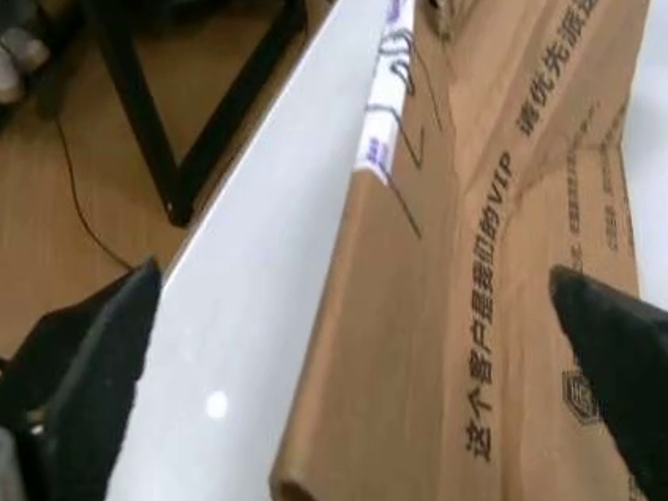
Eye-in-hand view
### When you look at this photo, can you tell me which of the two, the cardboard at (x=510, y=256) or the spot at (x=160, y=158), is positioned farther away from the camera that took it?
spot at (x=160, y=158)

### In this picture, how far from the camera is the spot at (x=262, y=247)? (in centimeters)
22.9

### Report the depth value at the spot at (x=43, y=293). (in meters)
1.317

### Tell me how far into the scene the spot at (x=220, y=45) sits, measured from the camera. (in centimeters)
181.3

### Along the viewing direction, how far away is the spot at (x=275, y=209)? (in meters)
0.239

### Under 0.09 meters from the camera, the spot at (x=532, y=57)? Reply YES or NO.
NO

